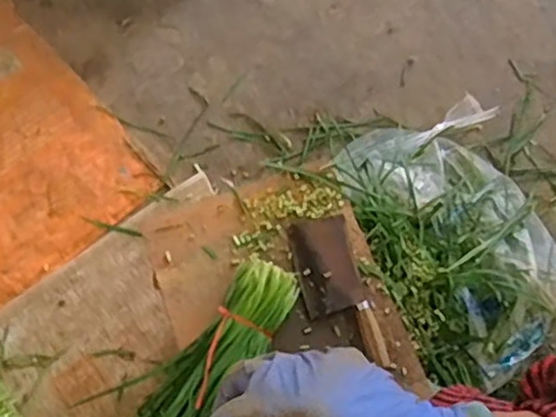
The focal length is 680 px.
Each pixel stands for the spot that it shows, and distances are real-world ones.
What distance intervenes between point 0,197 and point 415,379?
94.3cm

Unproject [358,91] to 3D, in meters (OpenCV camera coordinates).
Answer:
(0.189, -0.274, 1.580)

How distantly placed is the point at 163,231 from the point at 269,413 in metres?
0.84

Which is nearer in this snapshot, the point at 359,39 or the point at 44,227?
the point at 44,227

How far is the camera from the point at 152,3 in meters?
1.65

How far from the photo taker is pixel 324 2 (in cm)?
164.6

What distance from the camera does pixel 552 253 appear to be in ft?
4.15

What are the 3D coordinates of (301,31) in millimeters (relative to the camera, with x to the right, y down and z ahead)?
(56, -425, 1623)

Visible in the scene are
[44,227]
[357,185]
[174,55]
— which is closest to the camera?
[357,185]

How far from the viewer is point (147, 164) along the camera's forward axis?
57.92 inches

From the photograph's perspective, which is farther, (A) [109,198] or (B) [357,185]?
(A) [109,198]

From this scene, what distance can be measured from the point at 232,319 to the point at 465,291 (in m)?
0.44

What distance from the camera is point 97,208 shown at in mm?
1437

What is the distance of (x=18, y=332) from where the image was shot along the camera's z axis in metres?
1.34

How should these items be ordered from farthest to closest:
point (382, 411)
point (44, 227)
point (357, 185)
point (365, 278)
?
1. point (44, 227)
2. point (357, 185)
3. point (365, 278)
4. point (382, 411)

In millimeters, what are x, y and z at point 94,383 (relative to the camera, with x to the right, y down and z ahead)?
(-345, 331, 1310)

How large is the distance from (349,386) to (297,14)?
142.6 cm

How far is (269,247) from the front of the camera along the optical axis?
3.732 ft

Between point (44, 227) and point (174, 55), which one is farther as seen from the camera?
point (174, 55)

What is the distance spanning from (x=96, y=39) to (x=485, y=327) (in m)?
1.08

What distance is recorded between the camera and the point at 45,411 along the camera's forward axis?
128.2 cm

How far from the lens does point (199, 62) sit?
159.9 cm

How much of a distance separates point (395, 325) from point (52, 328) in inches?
27.04
